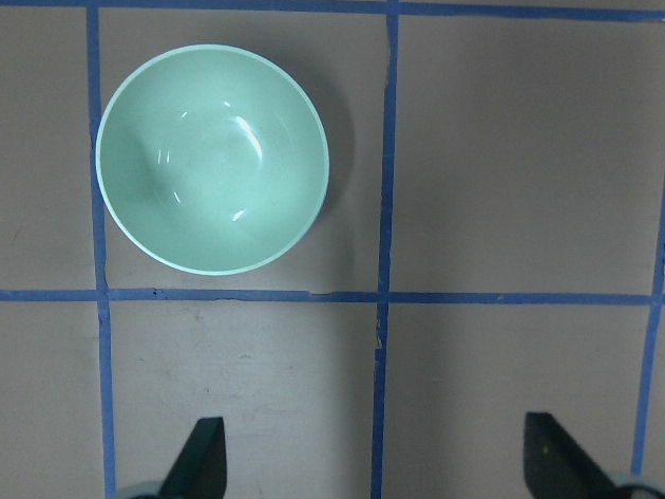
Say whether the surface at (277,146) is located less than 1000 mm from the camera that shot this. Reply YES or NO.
YES
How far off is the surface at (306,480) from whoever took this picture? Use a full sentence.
The camera sees the surface at (306,480) at a depth of 446 mm.
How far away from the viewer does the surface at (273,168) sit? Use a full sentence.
The surface at (273,168) appears at a camera distance of 396 mm.
